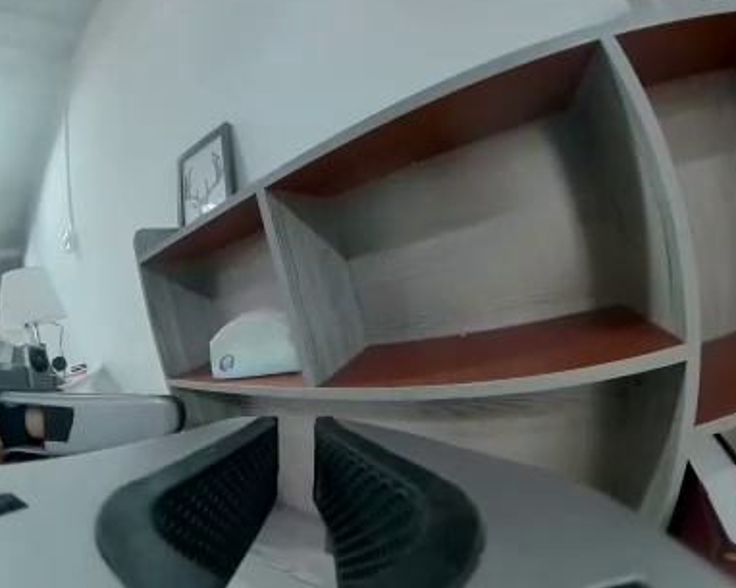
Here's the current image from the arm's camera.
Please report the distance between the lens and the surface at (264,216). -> 0.267 m
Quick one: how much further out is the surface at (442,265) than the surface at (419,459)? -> 0.256 m
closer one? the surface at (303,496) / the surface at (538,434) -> The surface at (538,434)
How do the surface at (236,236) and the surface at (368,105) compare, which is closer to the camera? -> The surface at (368,105)
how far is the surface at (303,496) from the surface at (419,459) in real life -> 0.566 m
